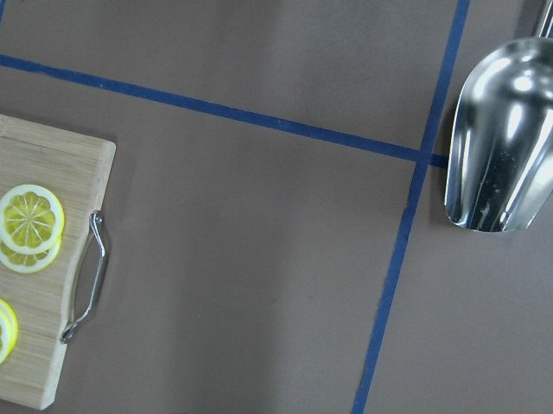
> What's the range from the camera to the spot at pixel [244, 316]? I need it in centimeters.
34.7 centimeters
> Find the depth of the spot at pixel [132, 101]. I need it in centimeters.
35.3 centimeters
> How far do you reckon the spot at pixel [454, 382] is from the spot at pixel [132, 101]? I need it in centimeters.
36.8 centimeters
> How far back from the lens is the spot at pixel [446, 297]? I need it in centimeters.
33.5 centimeters
